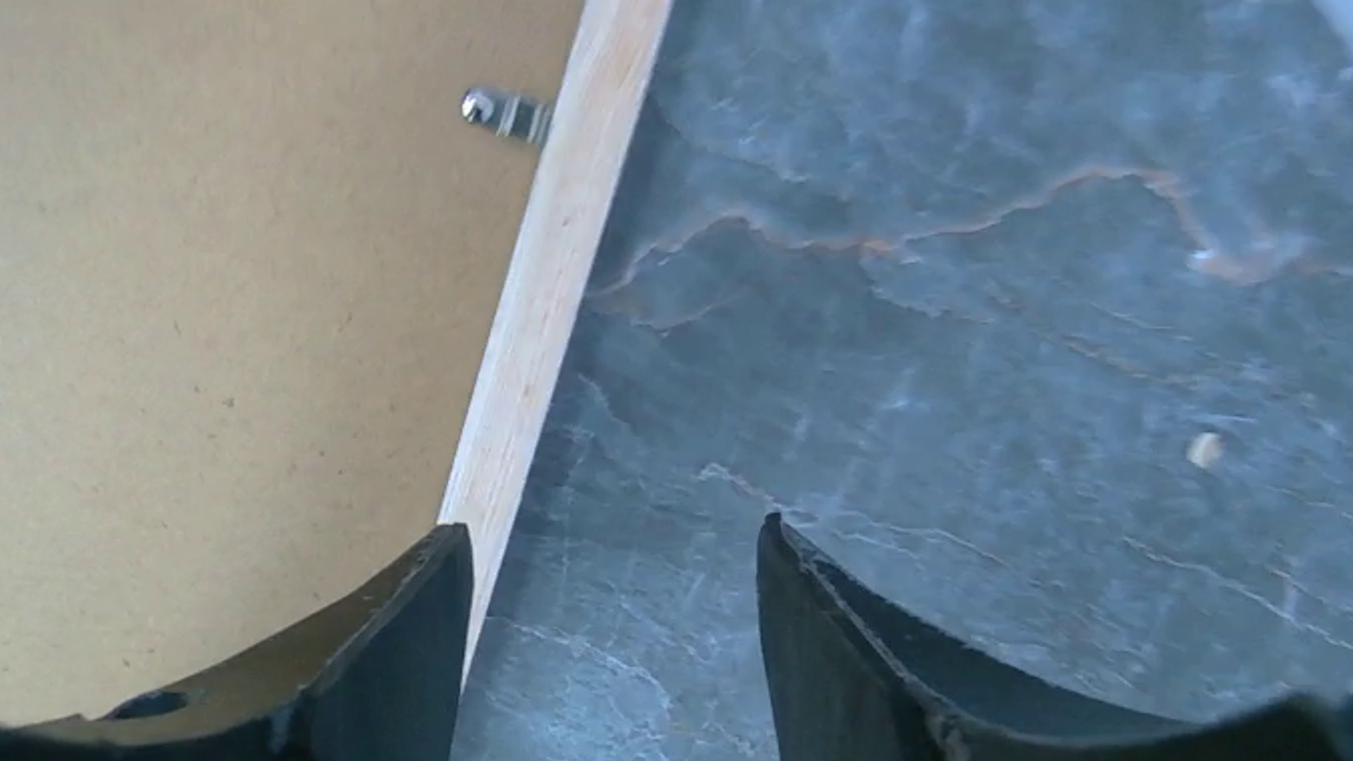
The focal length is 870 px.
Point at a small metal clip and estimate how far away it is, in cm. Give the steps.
Location: (511, 115)
Opposite edges: (461, 101), (547, 125)
Size in pixels = √((547 - 461)² + (125 - 101)²) = 89 px
True size ≈ 1.9 cm
Distance = focal length × true size / size in pixels = 870 × 1.9 / 89 = 18.6 cm
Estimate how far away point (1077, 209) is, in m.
0.218
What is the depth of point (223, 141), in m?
0.176
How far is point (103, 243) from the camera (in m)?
0.175
